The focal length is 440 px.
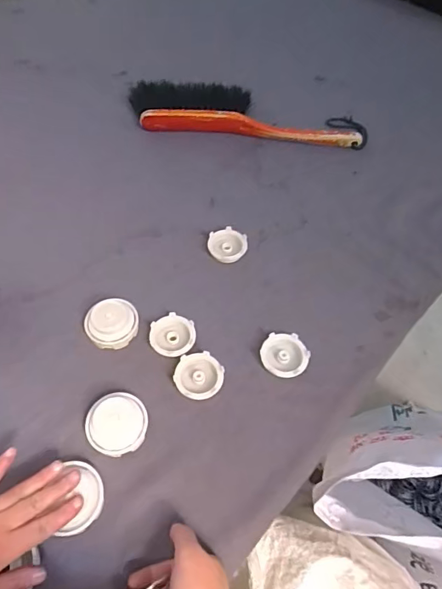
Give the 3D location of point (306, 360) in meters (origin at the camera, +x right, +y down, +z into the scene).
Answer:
(0.096, 0.073, 0.498)

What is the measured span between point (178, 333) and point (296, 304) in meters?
0.157

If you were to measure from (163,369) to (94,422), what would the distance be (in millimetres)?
92

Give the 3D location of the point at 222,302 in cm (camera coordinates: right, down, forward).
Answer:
(0.2, 1.0, 55.4)

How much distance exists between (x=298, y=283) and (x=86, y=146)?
0.460 meters

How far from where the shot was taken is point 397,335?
536mm

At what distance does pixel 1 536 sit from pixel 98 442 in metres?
0.111

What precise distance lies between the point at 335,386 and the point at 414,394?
0.783 metres

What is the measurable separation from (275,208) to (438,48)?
2.742 ft

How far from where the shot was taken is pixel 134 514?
1.354 feet

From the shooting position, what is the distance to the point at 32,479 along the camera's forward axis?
38.8 centimetres

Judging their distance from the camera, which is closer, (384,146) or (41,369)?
(41,369)

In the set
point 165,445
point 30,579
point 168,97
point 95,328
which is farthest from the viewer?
point 168,97

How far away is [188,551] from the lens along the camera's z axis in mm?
364

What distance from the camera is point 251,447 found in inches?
17.78

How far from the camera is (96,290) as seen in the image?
1.835 feet

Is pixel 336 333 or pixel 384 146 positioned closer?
pixel 336 333

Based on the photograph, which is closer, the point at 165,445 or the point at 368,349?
the point at 165,445

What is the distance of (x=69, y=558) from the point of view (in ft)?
1.285

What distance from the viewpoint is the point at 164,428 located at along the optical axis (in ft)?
1.486

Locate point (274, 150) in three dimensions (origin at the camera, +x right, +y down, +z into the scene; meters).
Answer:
(0.088, -0.237, 0.714)

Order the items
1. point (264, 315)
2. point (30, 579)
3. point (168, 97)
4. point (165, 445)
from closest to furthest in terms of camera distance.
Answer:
point (30, 579) < point (165, 445) < point (264, 315) < point (168, 97)

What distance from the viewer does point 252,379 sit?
0.490 metres
